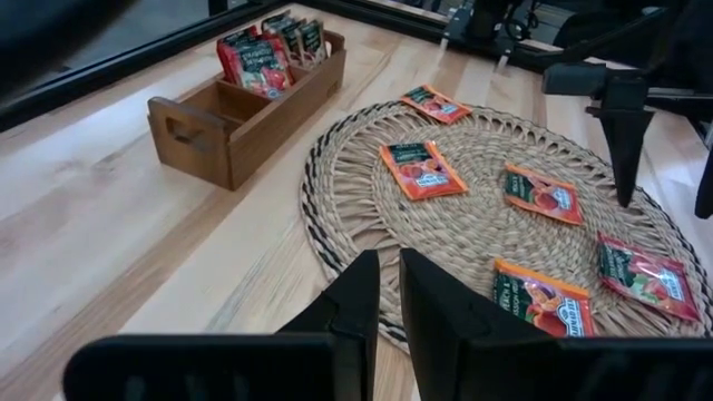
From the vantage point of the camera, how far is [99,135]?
1.099ft

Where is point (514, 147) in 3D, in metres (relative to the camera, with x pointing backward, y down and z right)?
(-0.424, -0.066, 0.183)

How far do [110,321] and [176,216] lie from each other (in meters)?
0.09

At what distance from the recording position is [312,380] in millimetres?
36

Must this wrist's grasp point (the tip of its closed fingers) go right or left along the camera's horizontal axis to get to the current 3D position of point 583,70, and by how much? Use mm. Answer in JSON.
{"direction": "right", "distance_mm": 139}

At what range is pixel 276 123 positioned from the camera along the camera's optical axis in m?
0.34

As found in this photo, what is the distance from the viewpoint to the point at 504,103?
0.52 metres

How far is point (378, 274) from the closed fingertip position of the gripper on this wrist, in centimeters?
2.2

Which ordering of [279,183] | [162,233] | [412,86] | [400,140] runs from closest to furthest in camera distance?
[162,233] < [279,183] < [400,140] < [412,86]

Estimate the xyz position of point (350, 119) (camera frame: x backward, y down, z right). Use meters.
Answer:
(-0.416, -0.097, -0.010)

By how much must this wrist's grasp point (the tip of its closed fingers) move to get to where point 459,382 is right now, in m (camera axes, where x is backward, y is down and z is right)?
(0.049, 0.011, 0.007)

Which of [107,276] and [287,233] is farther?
[287,233]

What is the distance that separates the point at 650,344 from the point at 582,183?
0.42 meters

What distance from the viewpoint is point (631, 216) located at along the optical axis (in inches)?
14.29

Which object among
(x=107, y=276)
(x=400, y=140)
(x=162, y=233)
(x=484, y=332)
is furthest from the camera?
(x=400, y=140)

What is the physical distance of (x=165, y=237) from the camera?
265 mm

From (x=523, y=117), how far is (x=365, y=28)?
1.109 feet

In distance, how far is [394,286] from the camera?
0.851ft

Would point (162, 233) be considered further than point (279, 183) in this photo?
No

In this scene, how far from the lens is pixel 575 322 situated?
9.96 inches

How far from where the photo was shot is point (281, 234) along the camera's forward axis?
28.4 cm

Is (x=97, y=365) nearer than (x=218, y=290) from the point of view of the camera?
Yes

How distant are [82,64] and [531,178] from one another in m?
0.50

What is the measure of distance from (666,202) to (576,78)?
0.27m

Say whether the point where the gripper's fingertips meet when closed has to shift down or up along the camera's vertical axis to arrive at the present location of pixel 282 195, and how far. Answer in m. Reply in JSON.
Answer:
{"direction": "up", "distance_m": 0.026}

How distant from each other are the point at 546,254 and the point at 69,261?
1.183 feet

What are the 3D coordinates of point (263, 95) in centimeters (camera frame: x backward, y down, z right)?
(-34.1, -10.3, -9.1)
